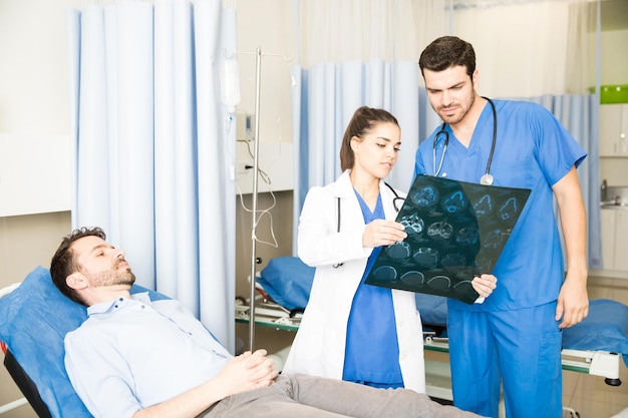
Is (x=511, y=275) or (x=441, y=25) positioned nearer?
(x=511, y=275)

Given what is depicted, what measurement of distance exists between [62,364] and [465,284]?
1.15 m

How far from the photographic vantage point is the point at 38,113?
89.0 inches

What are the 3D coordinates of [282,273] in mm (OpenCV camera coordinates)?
(-156, 317, 2889)

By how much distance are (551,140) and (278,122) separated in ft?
6.52

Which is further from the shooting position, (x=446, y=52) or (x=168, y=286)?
(x=168, y=286)

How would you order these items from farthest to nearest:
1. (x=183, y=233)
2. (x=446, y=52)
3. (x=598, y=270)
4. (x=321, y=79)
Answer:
(x=598, y=270), (x=321, y=79), (x=183, y=233), (x=446, y=52)

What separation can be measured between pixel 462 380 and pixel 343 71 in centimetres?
171

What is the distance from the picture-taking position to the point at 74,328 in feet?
5.55

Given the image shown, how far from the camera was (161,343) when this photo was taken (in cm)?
161

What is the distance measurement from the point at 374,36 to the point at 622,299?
11.7 ft

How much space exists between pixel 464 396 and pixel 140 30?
1653 millimetres

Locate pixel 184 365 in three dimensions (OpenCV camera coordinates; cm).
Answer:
(-36, 43, 161)

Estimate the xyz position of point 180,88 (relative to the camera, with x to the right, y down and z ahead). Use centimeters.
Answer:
(-46, -41, 202)

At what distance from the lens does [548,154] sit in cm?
173

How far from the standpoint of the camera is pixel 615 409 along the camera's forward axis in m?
2.87

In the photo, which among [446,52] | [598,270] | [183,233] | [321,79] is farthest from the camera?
[598,270]

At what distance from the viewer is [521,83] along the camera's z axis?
498 cm

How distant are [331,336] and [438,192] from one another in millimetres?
576

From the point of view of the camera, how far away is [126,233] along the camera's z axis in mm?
2117

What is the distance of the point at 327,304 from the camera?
186 cm

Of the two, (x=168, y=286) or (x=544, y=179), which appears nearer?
(x=544, y=179)

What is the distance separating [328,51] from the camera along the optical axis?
10.1 feet
